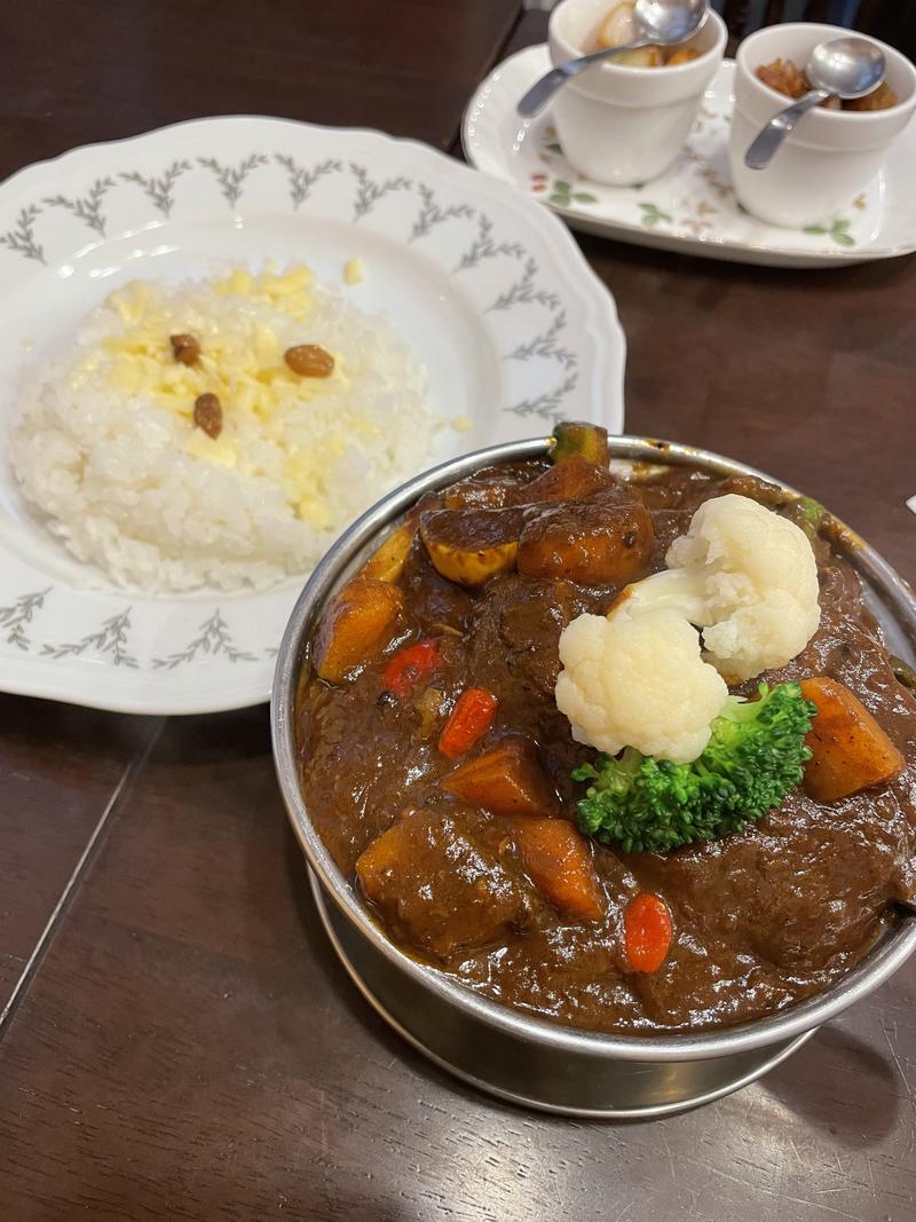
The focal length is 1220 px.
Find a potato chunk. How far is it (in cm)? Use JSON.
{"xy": [442, 883], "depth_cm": 25.5}
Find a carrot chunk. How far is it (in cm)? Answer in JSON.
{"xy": [844, 744], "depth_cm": 26.1}
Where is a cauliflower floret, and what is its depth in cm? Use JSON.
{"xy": [737, 584], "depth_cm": 26.0}
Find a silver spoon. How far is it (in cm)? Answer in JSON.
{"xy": [827, 83], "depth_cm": 49.0}
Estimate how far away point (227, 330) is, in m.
0.456
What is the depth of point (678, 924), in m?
0.262
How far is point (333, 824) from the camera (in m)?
0.274
